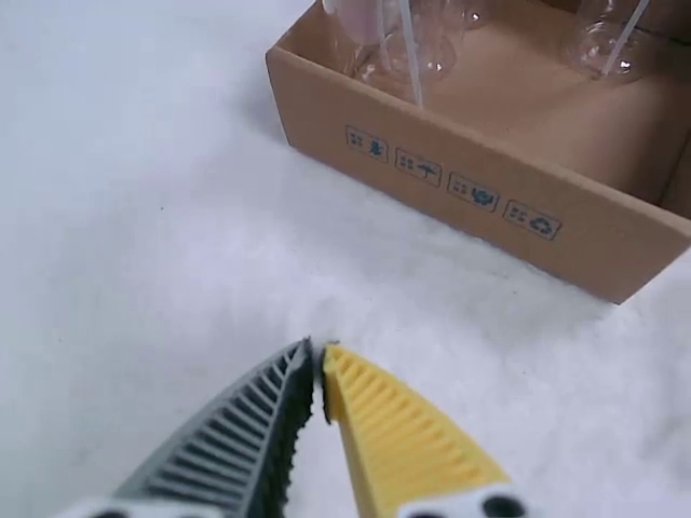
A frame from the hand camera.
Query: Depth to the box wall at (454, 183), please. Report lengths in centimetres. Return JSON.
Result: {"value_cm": 16.9}
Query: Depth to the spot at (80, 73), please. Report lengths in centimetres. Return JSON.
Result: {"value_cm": 24.7}
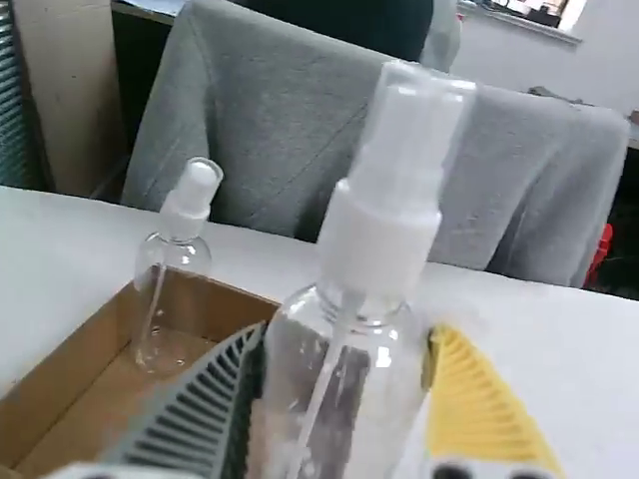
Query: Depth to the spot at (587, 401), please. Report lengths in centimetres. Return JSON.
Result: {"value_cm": 40.3}
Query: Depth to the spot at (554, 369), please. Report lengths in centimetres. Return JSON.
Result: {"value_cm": 42.9}
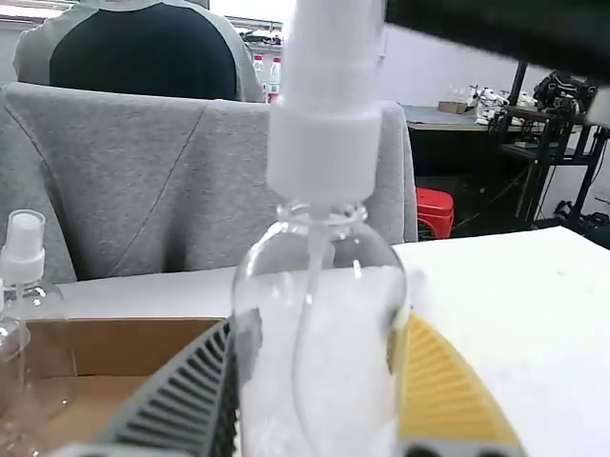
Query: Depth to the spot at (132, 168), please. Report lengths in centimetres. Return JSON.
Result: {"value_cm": 44.5}
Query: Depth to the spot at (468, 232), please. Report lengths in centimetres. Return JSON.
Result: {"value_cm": 226.4}
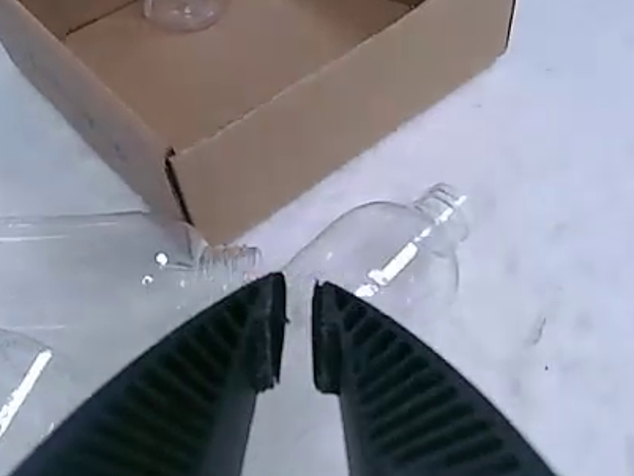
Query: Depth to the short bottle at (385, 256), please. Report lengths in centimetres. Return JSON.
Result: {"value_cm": 21.5}
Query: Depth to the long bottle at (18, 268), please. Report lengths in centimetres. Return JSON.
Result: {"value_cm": 23.9}
